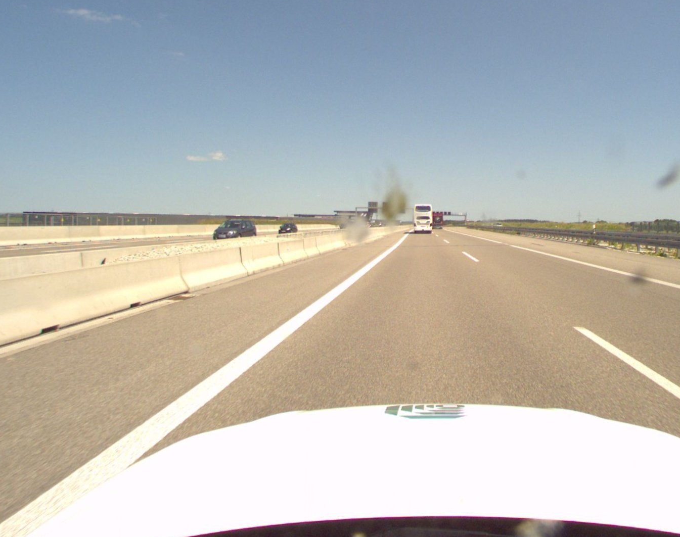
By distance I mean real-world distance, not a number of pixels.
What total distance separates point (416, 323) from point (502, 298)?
2.88m

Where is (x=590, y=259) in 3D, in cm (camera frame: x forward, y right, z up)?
(1820, 998, 28)

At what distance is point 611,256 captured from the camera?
64.4 ft

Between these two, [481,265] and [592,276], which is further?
[481,265]

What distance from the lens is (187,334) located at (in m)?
7.41

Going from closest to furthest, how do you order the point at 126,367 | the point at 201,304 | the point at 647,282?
the point at 126,367 < the point at 201,304 < the point at 647,282

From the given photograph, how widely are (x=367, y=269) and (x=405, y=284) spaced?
459cm

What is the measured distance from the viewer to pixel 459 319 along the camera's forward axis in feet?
25.1

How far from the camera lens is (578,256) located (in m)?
20.0

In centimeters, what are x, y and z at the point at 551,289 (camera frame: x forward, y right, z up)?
(1050, 478, -49)

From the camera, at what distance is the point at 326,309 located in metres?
9.09

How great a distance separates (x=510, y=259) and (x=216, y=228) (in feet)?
159

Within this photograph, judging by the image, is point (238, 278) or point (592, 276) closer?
point (592, 276)

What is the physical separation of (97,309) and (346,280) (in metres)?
6.15

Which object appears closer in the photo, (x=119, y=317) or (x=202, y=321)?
(x=202, y=321)

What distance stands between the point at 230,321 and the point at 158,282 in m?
3.26

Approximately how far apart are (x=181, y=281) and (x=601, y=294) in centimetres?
913

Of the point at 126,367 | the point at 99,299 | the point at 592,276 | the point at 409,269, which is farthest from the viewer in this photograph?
the point at 409,269

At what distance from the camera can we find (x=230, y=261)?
1438 centimetres

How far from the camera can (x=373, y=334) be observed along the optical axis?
6893mm

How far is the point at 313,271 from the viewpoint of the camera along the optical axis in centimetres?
1648

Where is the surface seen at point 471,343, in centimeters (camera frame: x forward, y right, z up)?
(617, 171, -94)

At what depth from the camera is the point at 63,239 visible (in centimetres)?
3809
